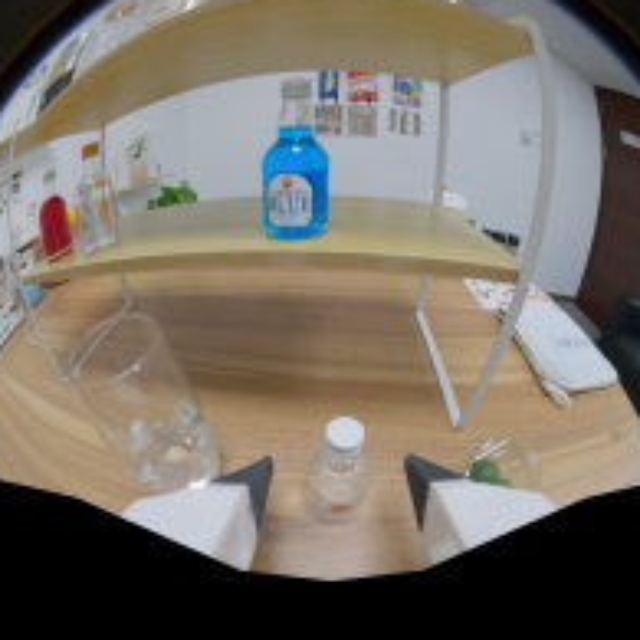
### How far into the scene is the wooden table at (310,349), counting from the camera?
Roughly 33.0 centimetres.

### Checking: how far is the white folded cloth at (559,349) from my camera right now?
Roughly 28.9 centimetres.

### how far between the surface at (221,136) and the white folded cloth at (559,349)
Roughly 212.7 centimetres.

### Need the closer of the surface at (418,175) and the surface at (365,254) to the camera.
The surface at (365,254).

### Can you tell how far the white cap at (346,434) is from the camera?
Roughly 12.3 centimetres.

